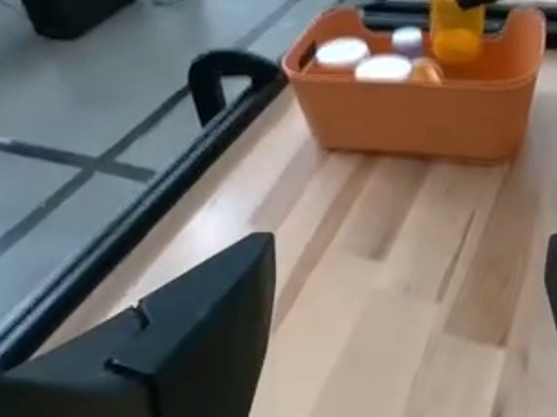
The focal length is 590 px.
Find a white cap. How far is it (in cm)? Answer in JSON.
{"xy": [387, 67], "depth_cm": 47.0}
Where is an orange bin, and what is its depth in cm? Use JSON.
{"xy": [459, 118], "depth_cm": 43.4}
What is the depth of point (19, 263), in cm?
167.6
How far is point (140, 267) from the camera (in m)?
0.411
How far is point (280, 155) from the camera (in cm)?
50.3
